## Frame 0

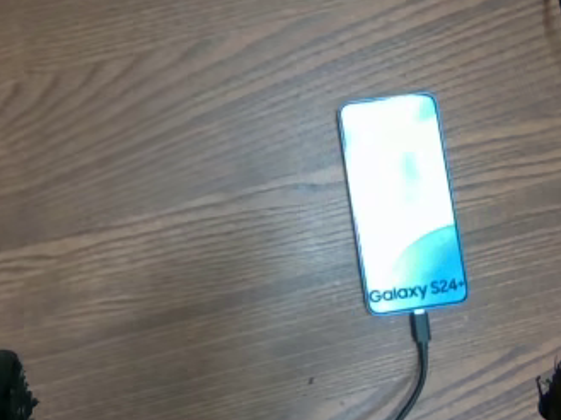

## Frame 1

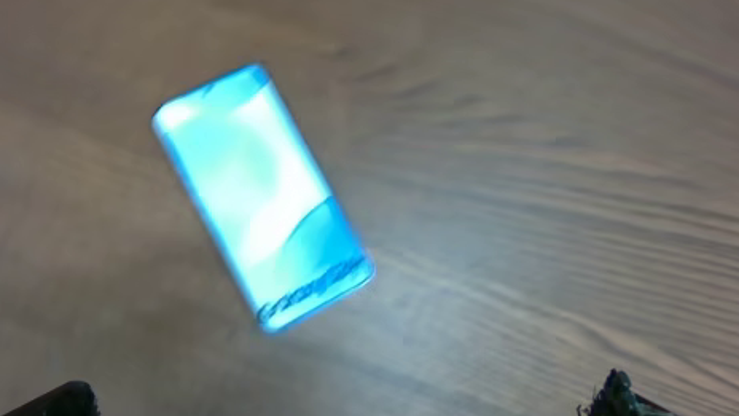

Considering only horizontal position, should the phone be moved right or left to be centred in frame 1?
right

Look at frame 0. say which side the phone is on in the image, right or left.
right

